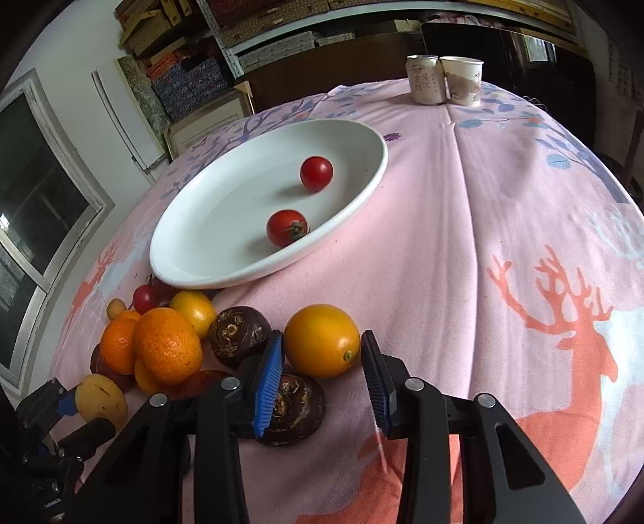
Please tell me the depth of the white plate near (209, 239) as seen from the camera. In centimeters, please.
23 centimeters
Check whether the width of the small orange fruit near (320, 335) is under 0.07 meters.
yes
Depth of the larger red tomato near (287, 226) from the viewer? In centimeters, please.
16 centimeters
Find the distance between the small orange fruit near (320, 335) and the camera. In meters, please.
0.11 meters
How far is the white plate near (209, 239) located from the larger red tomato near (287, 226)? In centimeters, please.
12 centimeters
